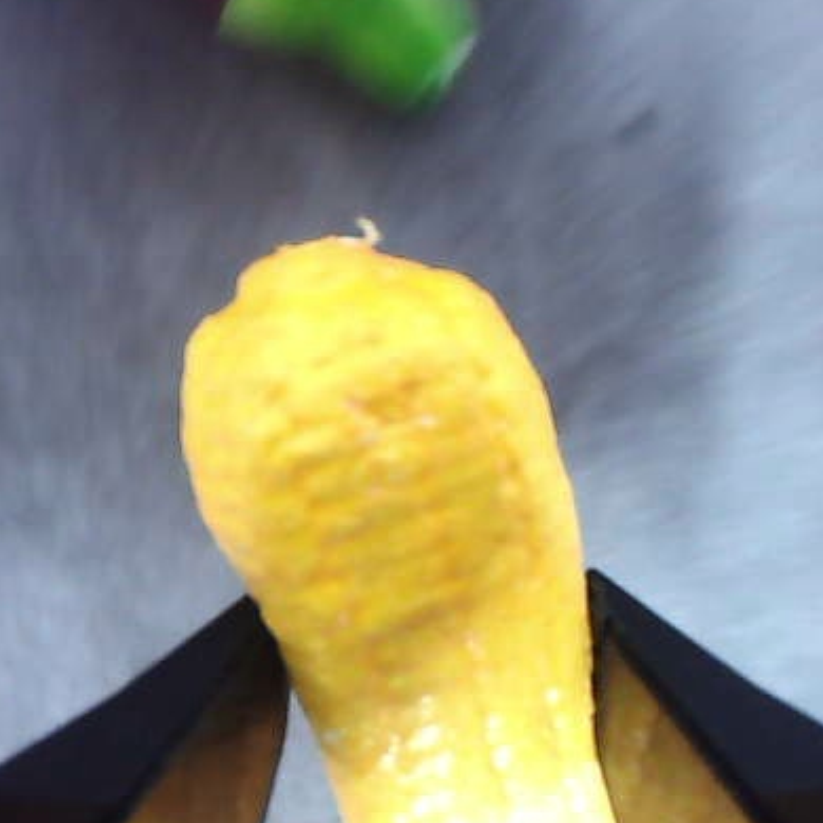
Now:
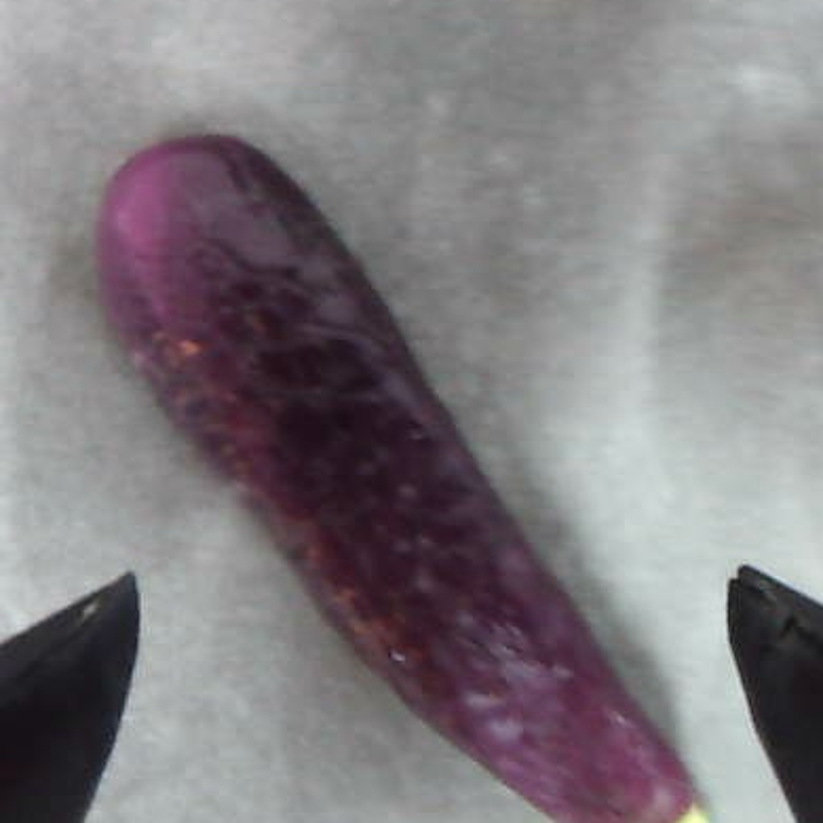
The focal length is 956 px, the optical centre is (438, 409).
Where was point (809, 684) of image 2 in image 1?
on the gripper
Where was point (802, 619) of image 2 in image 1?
on the gripper
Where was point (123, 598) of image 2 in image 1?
on the gripper
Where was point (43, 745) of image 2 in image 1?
on the gripper
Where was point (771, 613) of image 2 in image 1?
on the gripper
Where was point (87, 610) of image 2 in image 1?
on the gripper
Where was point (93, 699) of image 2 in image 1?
on the gripper
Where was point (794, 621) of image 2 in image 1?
on the gripper
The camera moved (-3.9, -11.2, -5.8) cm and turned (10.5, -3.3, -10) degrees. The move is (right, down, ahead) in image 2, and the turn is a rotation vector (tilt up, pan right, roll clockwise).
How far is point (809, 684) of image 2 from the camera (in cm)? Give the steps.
Match in image 1: it moves with the camera, so can't triangulate
Estimated depth: about 10.9 cm
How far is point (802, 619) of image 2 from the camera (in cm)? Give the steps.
Match in image 1: it moves with the camera, so can't triangulate
Estimated depth: about 11.2 cm
